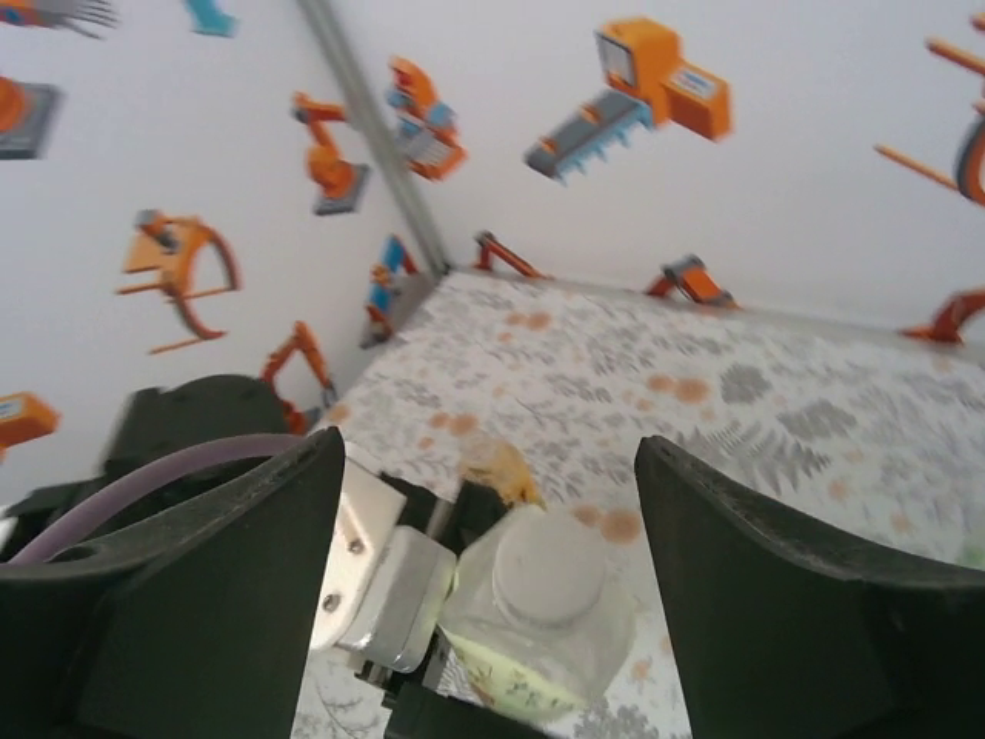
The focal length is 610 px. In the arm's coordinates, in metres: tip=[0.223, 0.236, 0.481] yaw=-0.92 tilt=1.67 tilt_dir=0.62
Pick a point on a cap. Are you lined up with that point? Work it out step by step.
Cap: at (539, 567)
Spot straight below the gripper: (561, 578)
Error right in the picture: about -0.007 m
Error up in the picture: about 0.004 m
Picture right, in the arm's axes = (cos(yaw), sin(yaw)) = (cos(-0.92), sin(-0.92)) = (0.606, -0.796)
Picture up, in the arm's axes = (-sin(yaw), cos(yaw)) = (0.796, 0.606)
Move = error right * picture right + error up * picture up = -0.007 * (0.606, -0.796) + 0.004 * (0.796, 0.606) = (-0.001, 0.008) m
Target = tip + move = (0.223, 0.236) + (-0.001, 0.008) = (0.222, 0.244) m
Distance to move = sqrt((-0.001)^2 + 0.008^2) = 0.008 m
Lined up (within 0.02 m)? 0.008 < 0.02, so yes
